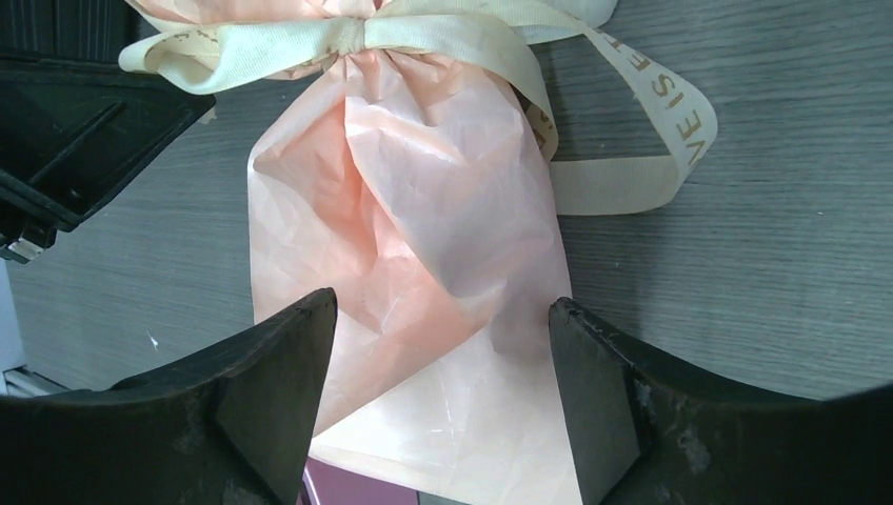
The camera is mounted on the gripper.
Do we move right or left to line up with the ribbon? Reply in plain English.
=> Easy: left.
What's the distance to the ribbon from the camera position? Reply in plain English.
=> Close to 0.185 m.
